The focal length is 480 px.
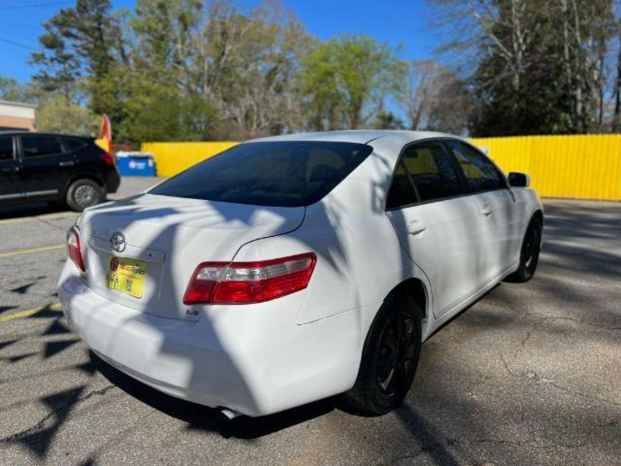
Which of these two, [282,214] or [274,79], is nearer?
[282,214]

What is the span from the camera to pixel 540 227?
16.8 ft

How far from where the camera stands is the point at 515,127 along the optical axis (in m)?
24.0

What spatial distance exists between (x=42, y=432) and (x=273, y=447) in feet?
3.90

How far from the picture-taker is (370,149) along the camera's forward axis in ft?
9.38

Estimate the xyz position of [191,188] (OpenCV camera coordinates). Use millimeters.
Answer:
(-726, -270, 2928)

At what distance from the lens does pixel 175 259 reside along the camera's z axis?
2.10m

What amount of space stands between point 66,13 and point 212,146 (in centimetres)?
3833

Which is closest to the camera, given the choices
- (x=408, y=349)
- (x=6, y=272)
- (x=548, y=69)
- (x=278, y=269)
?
(x=278, y=269)

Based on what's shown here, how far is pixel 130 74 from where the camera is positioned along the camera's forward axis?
4184 cm

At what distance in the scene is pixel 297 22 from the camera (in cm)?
4478

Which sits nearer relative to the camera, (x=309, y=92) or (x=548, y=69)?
(x=548, y=69)

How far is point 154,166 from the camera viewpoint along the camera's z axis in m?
25.3

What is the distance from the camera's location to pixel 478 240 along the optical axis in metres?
3.47

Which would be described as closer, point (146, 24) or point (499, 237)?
point (499, 237)

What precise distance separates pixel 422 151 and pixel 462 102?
25.2m

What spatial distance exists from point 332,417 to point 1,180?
8227mm

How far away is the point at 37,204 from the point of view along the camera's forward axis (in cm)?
1102

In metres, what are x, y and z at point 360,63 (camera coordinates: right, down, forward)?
(4.97, -16.79, 47.38)

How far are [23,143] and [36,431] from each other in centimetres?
777

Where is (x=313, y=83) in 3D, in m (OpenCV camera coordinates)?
(0.31, -14.47, 46.25)

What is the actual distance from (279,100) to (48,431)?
44.2 metres

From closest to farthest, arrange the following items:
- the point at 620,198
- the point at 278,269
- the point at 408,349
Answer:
1. the point at 278,269
2. the point at 408,349
3. the point at 620,198
